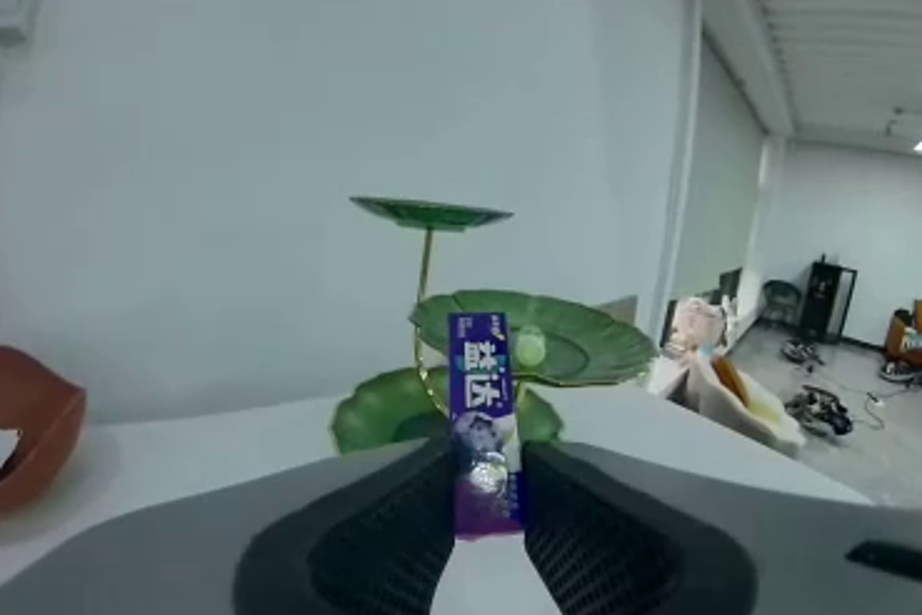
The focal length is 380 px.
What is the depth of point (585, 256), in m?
1.124
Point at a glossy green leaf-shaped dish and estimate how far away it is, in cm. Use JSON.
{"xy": [593, 348], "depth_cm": 32.4}
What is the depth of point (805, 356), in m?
3.369
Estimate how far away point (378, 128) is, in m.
0.604
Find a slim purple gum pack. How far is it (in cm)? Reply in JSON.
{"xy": [488, 501], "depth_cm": 10.0}
